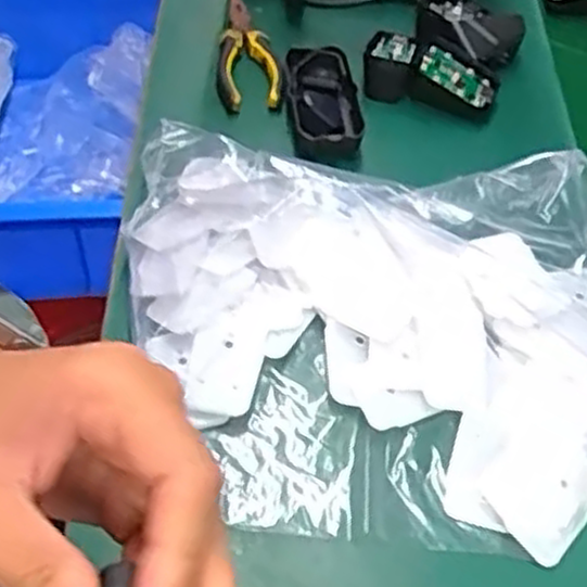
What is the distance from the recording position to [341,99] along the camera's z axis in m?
0.66

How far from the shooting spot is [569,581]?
448 mm

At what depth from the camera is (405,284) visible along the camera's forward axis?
532 millimetres

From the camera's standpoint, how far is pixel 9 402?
0.24 metres

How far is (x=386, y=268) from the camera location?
0.54 metres

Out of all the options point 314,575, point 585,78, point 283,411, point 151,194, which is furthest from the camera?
point 585,78

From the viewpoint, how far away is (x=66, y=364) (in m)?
0.24

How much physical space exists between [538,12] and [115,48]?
0.44 meters

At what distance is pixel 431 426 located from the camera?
19.38 inches

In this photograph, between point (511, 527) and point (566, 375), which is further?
point (566, 375)

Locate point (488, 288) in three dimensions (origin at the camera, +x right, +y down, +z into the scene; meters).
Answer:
(0.126, -0.003, 0.535)

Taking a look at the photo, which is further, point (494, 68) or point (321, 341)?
point (494, 68)

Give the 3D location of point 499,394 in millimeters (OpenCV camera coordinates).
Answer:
(125, 61, 501)

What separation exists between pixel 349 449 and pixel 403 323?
8.7cm

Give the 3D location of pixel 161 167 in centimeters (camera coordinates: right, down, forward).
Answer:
(-9.6, -9.2, 60.0)

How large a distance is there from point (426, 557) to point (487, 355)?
0.13m

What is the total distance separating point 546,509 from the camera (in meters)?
0.46

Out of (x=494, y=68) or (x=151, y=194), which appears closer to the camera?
(x=151, y=194)

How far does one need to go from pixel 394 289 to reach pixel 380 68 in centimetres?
22.7

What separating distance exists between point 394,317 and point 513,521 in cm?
14.0

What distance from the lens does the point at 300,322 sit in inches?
20.77

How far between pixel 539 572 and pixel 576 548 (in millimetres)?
29

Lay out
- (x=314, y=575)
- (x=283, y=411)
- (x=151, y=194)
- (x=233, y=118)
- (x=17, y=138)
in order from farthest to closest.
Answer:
1. (x=17, y=138)
2. (x=233, y=118)
3. (x=151, y=194)
4. (x=283, y=411)
5. (x=314, y=575)
